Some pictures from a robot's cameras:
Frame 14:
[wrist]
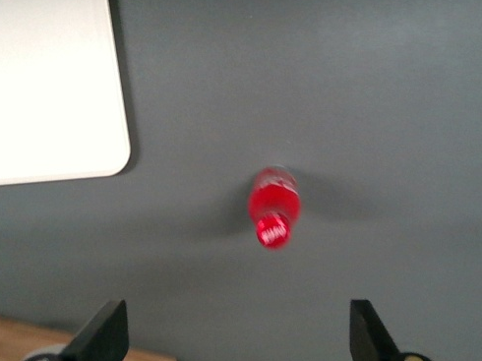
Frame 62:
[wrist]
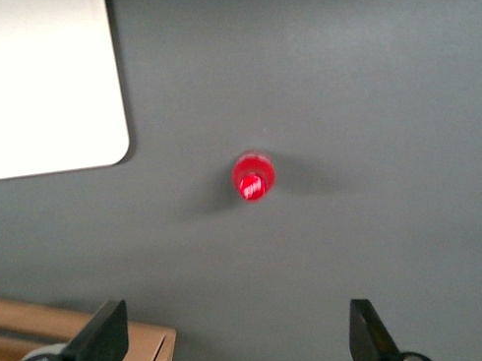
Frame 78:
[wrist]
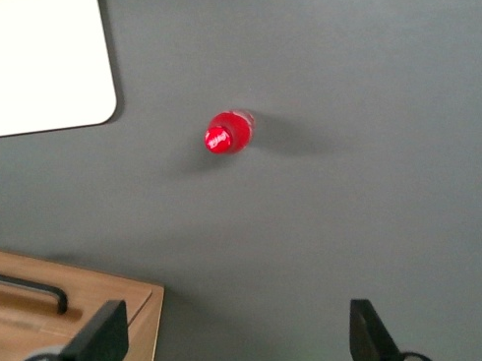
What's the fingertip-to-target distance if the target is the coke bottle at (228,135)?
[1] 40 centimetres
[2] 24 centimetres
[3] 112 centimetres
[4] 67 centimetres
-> 2
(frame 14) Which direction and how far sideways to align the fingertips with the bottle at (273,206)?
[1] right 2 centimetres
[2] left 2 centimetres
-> 1
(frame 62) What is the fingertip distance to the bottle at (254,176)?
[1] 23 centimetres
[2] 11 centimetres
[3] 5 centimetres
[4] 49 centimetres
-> 1
